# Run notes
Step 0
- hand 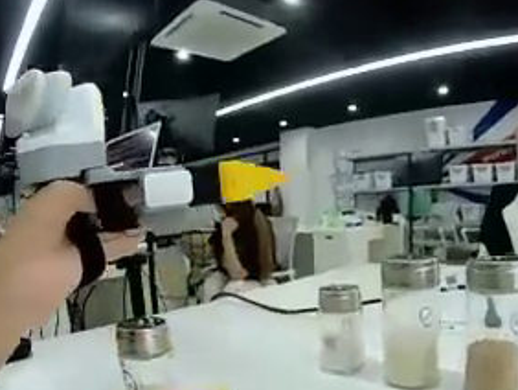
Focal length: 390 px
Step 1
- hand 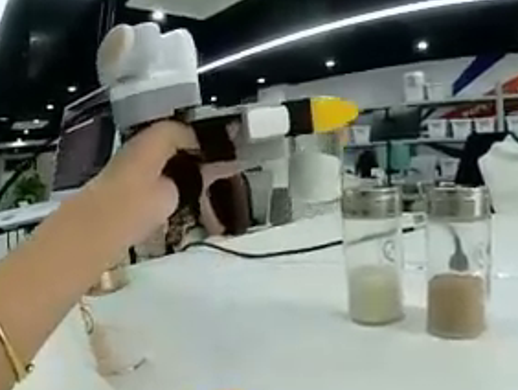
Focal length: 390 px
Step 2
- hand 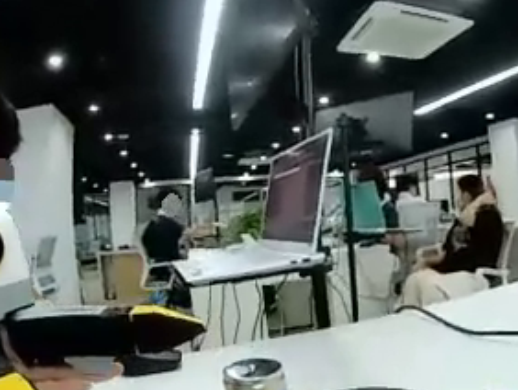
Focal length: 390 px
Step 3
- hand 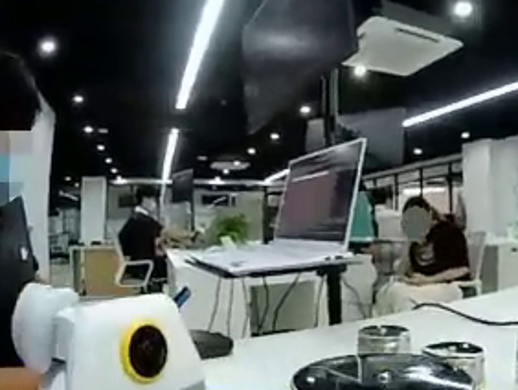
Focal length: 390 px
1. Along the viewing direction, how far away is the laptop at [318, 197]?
0.89 meters
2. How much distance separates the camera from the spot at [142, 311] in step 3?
0.16 meters
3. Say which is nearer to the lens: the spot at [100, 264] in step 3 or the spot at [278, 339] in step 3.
the spot at [278, 339] in step 3
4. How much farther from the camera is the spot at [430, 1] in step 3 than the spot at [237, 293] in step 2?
1.10 meters
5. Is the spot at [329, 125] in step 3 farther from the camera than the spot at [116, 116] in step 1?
yes
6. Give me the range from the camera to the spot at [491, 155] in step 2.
5.03 meters
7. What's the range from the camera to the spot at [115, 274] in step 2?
5.38 meters
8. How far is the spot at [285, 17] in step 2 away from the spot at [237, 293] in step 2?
1.36 meters
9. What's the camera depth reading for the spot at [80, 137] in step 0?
0.23 meters
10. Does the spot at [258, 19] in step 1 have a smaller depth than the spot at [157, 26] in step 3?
no
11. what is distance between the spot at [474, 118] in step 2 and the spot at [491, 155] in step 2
0.62 meters
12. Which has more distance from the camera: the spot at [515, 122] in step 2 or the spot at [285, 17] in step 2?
the spot at [515, 122] in step 2
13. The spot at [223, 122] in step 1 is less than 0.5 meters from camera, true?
yes
